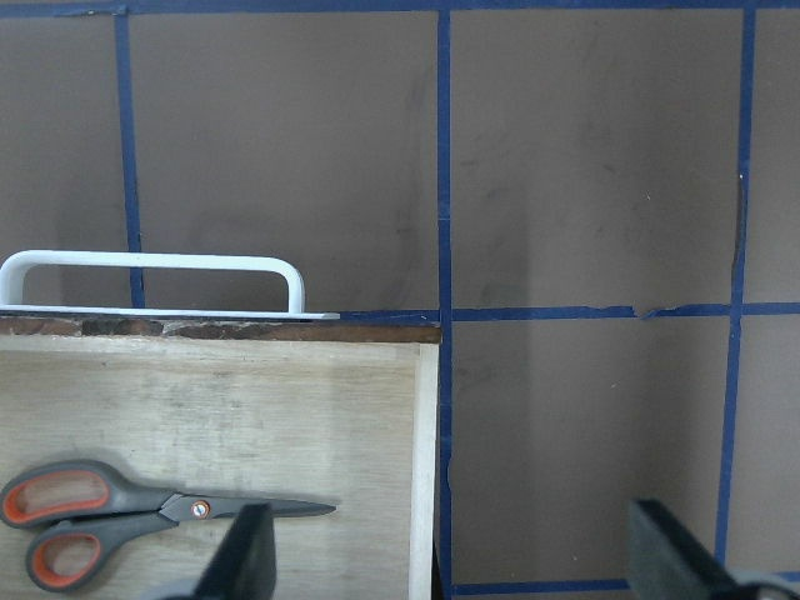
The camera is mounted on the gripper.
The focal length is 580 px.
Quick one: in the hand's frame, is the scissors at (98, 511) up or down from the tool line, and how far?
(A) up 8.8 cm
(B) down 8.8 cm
B
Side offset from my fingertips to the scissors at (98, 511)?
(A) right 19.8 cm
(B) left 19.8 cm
B
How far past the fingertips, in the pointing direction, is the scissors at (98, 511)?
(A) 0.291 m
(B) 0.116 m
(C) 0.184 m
C
